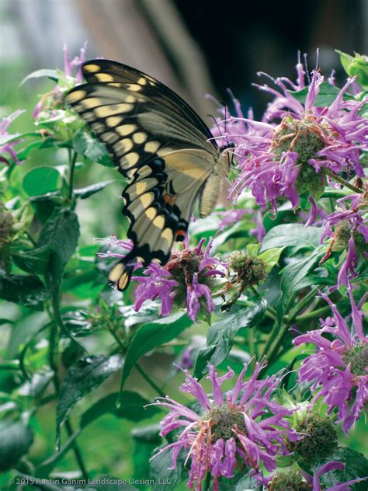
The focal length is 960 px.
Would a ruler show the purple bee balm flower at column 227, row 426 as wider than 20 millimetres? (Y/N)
Y
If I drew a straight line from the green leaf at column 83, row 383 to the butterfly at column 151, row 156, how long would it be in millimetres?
About 98 millimetres
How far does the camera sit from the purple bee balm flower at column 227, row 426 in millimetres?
About 325 millimetres
